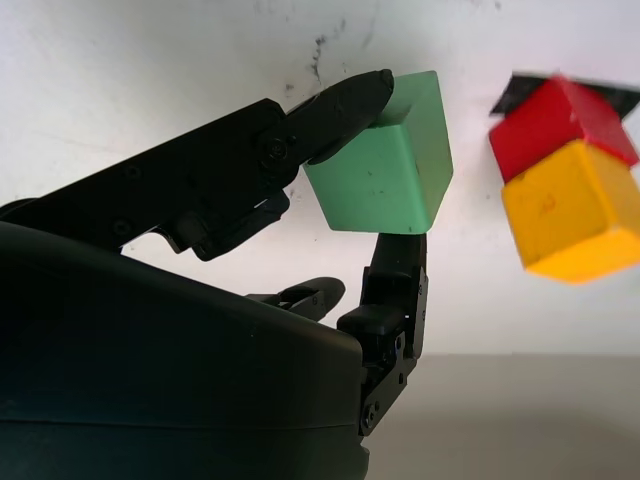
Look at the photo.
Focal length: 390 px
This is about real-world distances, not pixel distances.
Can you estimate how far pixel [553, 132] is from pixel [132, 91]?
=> 22.6 cm
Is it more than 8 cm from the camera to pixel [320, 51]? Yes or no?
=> Yes
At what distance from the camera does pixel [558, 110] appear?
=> 20.3 cm
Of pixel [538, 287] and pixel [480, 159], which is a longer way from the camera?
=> Pixel [538, 287]
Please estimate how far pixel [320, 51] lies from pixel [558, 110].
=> 12.7 cm
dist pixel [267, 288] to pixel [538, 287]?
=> 33.5 cm
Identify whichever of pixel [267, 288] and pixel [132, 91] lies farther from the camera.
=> Pixel [267, 288]
